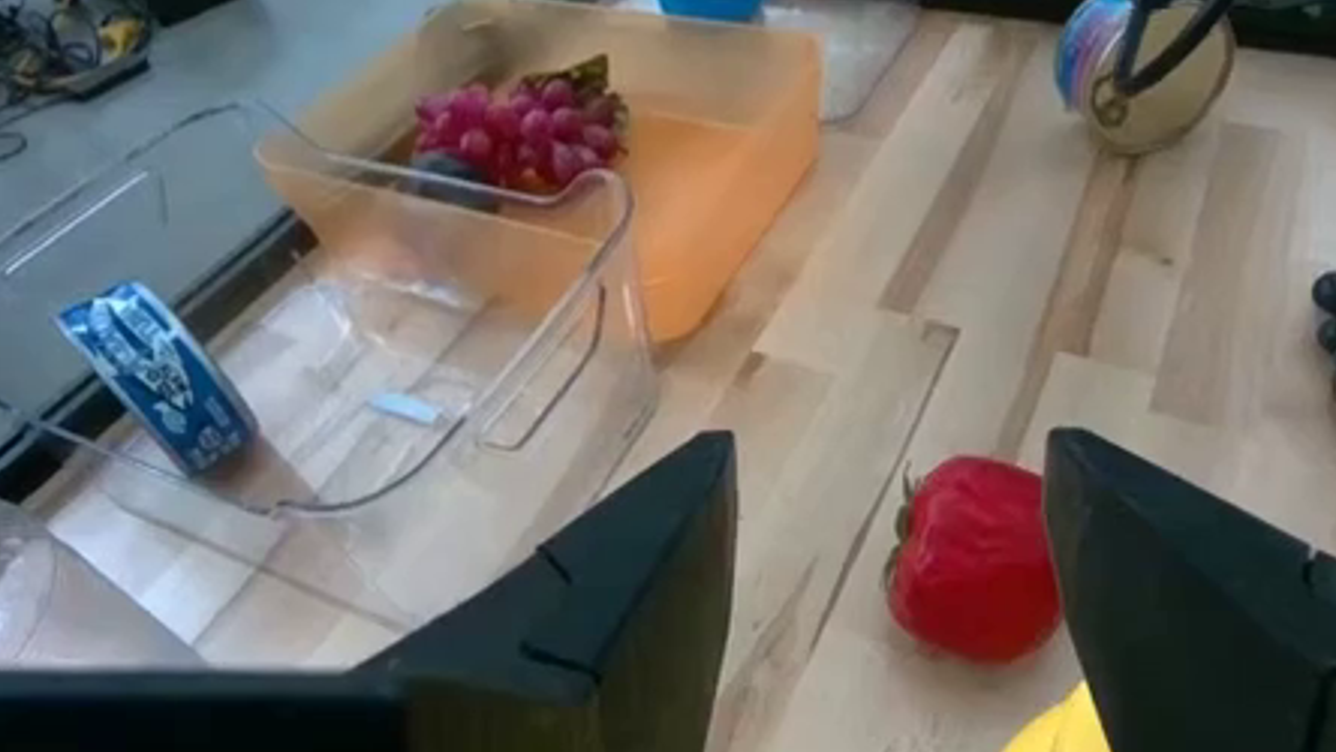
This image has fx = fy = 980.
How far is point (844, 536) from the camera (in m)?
0.379
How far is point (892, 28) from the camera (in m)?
0.647
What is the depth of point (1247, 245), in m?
0.471
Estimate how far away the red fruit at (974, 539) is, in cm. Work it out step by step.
Actual span ≈ 6.5 cm
Edge pixels: (974, 458), (974, 660)
Span in pixels = 660 − 458 = 202 px
Distance = focal length × actual span / span in pixels = 980 × 6.5 / 202 = 31.5 cm
